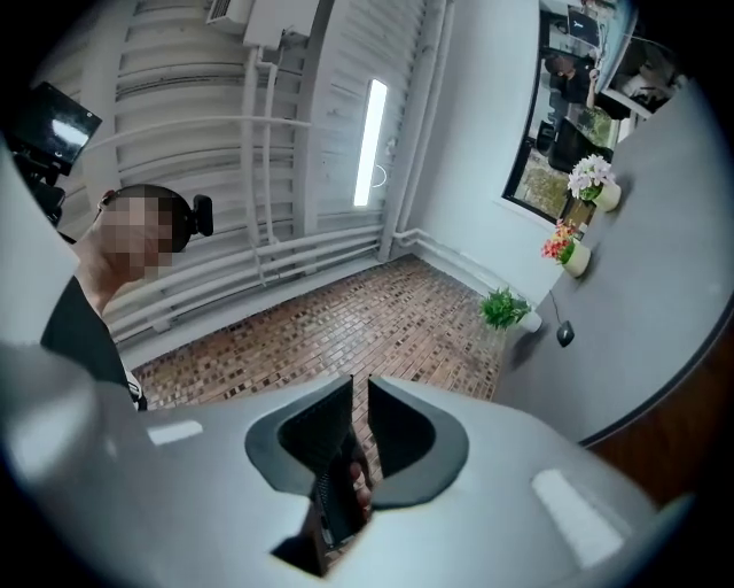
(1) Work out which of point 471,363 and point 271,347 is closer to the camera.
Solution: Point 271,347
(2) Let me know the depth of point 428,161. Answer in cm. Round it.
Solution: 223 cm
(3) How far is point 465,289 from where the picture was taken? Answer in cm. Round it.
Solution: 250 cm
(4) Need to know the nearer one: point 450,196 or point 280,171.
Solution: Point 280,171
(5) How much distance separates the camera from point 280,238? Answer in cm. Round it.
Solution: 188 cm
